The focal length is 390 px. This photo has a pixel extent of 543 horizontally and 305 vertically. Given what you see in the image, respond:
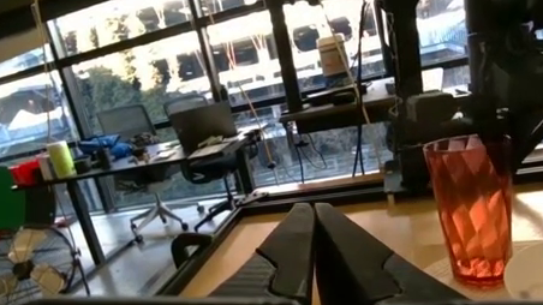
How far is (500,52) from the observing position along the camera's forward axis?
1.258 ft

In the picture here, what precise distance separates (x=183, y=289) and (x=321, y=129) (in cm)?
66.7

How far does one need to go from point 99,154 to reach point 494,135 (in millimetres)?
2718

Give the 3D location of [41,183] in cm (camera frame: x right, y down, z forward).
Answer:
(-150.2, 20.1, 255.1)

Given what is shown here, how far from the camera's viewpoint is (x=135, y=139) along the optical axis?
317.6cm

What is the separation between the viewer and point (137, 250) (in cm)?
314.4

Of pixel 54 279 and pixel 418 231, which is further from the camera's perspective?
pixel 54 279

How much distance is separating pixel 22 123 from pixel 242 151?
3.28 m

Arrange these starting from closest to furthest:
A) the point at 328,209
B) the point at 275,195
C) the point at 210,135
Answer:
the point at 328,209 < the point at 275,195 < the point at 210,135

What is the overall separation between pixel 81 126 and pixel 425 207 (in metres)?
4.21

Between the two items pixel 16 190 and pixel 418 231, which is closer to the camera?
pixel 418 231

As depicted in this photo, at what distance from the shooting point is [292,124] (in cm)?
117.4

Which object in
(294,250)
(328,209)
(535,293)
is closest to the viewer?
(294,250)

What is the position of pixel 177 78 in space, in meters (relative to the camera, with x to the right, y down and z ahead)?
(-0.917, -0.720, 3.811)

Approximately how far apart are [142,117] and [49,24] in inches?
57.71

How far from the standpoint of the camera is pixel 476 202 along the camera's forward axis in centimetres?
40.6

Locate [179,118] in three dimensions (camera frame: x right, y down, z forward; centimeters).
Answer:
(-58.9, -22.0, 251.4)

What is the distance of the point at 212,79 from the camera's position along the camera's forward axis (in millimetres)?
3663

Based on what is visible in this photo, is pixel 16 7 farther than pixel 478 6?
Yes

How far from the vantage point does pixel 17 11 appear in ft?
13.34

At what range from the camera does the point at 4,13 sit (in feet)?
13.47

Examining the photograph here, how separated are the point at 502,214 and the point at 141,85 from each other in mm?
3929

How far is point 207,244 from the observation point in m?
0.71
